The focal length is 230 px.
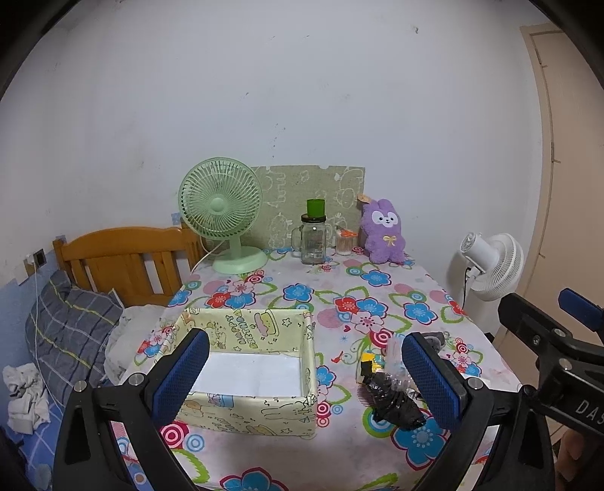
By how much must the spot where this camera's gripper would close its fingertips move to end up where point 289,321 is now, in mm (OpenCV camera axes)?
(-22, 49, 201)

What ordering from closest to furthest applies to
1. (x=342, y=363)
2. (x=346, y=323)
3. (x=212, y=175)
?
1. (x=342, y=363)
2. (x=346, y=323)
3. (x=212, y=175)

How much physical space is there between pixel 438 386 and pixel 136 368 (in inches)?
17.71

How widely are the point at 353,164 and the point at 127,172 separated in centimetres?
83.7

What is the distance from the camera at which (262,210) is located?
2.498 ft

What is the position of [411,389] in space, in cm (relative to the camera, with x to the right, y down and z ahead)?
(15.1, 17.6, 26.8)

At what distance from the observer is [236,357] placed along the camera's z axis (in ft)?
1.15

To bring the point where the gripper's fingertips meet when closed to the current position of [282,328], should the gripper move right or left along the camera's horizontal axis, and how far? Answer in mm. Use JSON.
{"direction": "left", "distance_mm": 31}

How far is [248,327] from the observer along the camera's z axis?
33.5 cm

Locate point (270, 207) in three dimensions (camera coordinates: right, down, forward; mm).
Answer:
(-115, -190, 758)

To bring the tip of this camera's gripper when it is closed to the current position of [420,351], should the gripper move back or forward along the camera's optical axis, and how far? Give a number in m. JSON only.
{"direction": "back", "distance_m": 0.041}

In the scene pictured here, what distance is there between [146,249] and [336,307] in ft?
2.40

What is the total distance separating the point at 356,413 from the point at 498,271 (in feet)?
2.51

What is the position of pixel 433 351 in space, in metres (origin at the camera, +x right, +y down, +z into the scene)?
(0.057, 0.038, 0.085)

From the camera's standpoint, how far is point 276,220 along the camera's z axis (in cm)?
77.8

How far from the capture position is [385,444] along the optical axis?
0.709ft

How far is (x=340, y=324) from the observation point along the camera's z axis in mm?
444

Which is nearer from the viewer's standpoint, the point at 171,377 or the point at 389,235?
the point at 171,377

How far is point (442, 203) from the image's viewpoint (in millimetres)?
775

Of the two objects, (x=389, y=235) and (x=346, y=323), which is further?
(x=389, y=235)

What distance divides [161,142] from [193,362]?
0.84m

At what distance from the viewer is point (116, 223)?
71.7 centimetres

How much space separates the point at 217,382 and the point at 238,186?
41.8 cm

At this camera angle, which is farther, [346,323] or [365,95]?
[365,95]

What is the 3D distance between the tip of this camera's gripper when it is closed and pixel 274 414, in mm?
143

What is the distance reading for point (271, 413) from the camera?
0.20 m

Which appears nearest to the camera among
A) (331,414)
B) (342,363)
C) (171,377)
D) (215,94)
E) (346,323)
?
(171,377)
